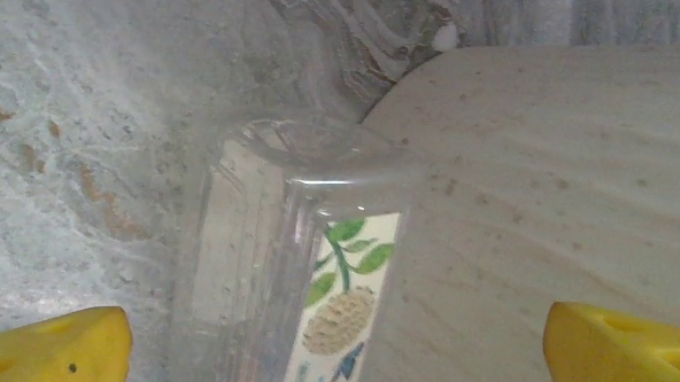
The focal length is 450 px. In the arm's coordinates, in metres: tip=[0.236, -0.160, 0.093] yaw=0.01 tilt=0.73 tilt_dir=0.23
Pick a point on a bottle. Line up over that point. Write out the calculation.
Bottle: at (288, 249)
Where the gripper would land: (254, 270)
Gap right in the image ≈ 0.006 m
Gap up in the image ≈ 0.006 m
Image right, in the arm's axes = (cos(yaw), sin(yaw)) = (cos(0.01), sin(0.01)) = (1.000, 0.010)
Image up, in the arm's axes = (-sin(yaw), cos(yaw)) = (-0.010, 1.000)
Move = gap right × image right + gap up × image up = 0.006 × (1.000, 0.010) + 0.006 × (-0.010, 1.000) = (0.006, 0.006) m
Goal = tip + move = (0.236, -0.160) + (0.006, 0.006) = (0.242, -0.154) m
Distance to move = √(0.006² + 0.006²) = 0.008 m
Lined up already (within 0.02 m)? 0.008 < 0.02, so yes
